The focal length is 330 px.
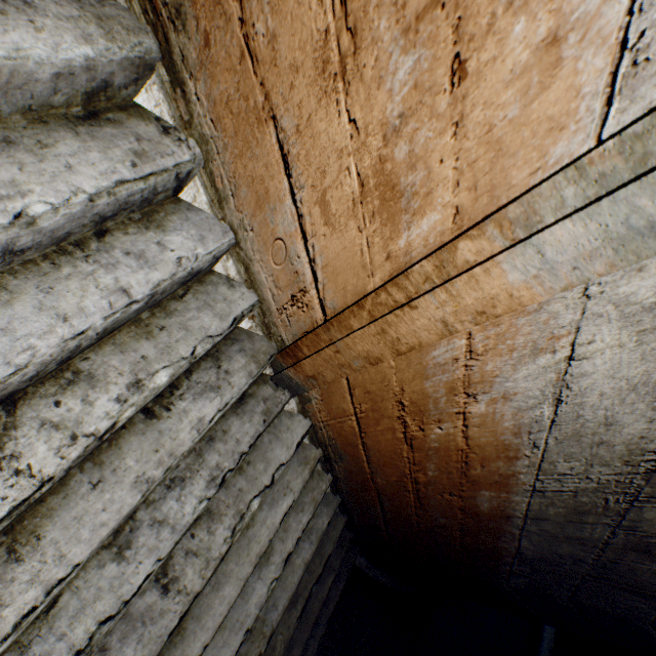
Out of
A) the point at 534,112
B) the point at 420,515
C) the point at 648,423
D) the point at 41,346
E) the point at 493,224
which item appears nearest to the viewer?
the point at 534,112

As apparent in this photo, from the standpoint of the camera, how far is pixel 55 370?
100 centimetres

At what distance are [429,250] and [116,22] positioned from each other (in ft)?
3.60

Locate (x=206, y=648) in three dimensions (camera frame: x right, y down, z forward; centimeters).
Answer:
(-56, 148, 152)

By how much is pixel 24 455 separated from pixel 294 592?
2.10 metres

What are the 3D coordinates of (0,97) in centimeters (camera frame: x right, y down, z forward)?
(-78, -55, 78)

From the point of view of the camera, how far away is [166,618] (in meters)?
1.31

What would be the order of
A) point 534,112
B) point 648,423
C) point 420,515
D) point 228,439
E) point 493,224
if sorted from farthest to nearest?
1. point 420,515
2. point 228,439
3. point 648,423
4. point 493,224
5. point 534,112

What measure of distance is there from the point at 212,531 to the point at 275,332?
0.96 meters

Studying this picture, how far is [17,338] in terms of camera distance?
0.84m

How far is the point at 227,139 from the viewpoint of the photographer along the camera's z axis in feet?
3.57

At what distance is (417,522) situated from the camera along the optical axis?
209 cm

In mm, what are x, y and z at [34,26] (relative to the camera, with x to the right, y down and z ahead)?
(-698, -717, 779)

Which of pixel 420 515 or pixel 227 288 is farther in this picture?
pixel 420 515

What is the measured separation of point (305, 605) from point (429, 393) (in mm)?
2008

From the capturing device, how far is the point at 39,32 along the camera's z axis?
78cm

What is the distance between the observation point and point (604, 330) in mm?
852

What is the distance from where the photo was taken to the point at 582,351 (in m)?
0.91

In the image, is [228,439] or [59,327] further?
[228,439]

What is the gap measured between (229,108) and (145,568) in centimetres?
164

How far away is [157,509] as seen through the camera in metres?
1.31

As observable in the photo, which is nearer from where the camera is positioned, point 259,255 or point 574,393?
point 574,393

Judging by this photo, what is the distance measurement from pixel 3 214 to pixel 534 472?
186 cm
